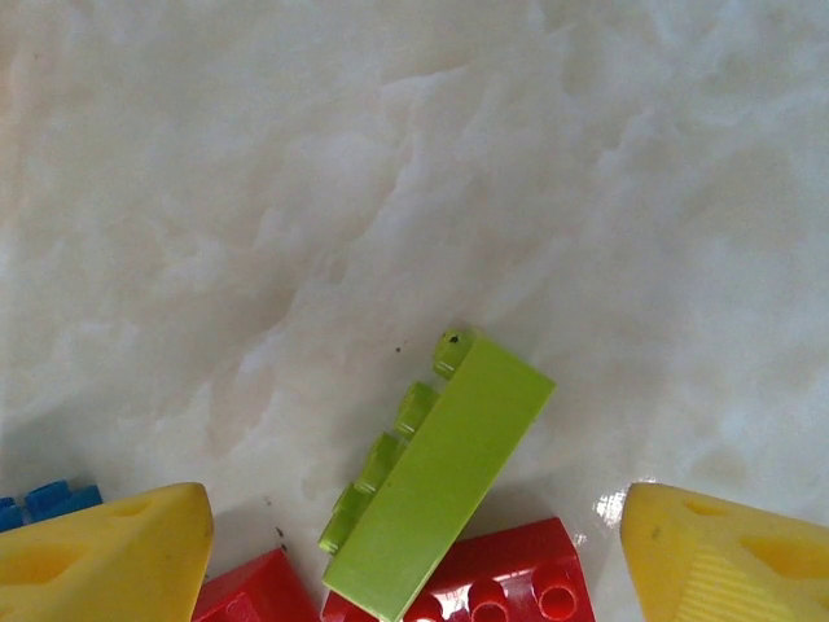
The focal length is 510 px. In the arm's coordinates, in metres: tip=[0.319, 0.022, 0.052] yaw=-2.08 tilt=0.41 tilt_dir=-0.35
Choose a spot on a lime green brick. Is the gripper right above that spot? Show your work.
Lime green brick: pixel (441, 481)
Going straight down, the gripper lands at: (422, 480)
Gap right in the picture ≈ 0.004 m
Gap up in the picture ≈ 0.000 m
Picture right, in the arm's axes = (cos(yaw), sin(yaw)) = (cos(-2.08), sin(-2.08)) = (-0.487, -0.873)
Picture up, in the arm's axes = (-sin(yaw), cos(yaw)) = (0.873, -0.487)
Move = gap right × picture right + gap up × picture up = 0.004 × (-0.487, -0.873) + 0.000 × (0.873, -0.487) = (-0.002, -0.003) m
New position = tip + move = (0.319, 0.022) + (-0.002, -0.003) = (0.317, 0.019) m
Distance to move = √((-0.002)² + (-0.003)²) = 0.004 m
Lined up (within 0.02 m)? 0.004 < 0.02, so yes
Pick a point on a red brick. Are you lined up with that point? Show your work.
Red brick: pixel (518, 590)
Going straight down, the gripper lands at: (422, 480)
Gap right in the picture ≈ 0.022 m
Gap up in the picture ≈ -0.030 m
Picture right, in the arm's axes = (cos(yaw), sin(yaw)) = (cos(-2.08), sin(-2.08)) = (-0.487, -0.873)
Picture up, in the arm's axes = (-sin(yaw), cos(yaw)) = (0.873, -0.487)
Move = gap right × picture right + gap up × picture up = 0.022 × (-0.487, -0.873) + (-0.030) × (0.873, -0.487) = (-0.037, -0.005) m
New position = tip + move = (0.319, 0.022) + (-0.037, -0.005) = (0.282, 0.017) m
Distance to move = √((-0.037)² + (-0.005)²) = 0.037 m
Lined up (within 0.02 m)? 0.037 ≥ 0.02, so no
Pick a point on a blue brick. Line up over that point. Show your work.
Blue brick: pixel (45, 498)
Going straight down, the gripper lands at: (422, 480)
Gap right in the picture ≈ -0.098 m
Gap up in the picture ≈ -0.013 m
Picture right, in the arm's axes = (cos(yaw), sin(yaw)) = (cos(-2.08), sin(-2.08)) = (-0.487, -0.873)
Picture up, in the arm's axes = (-sin(yaw), cos(yaw)) = (0.873, -0.487)
Move = gap right × picture right + gap up × picture up = -0.098 × (-0.487, -0.873) + (-0.013) × (0.873, -0.487) = (0.036, 0.092) m
New position = tip + move = (0.319, 0.022) + (0.036, 0.092) = (0.355, 0.114) m
Distance to move = √(0.036² + 0.092²) = 0.099 m
Lined up before moving (within 0.02 m)? 0.099 ≥ 0.02, so no
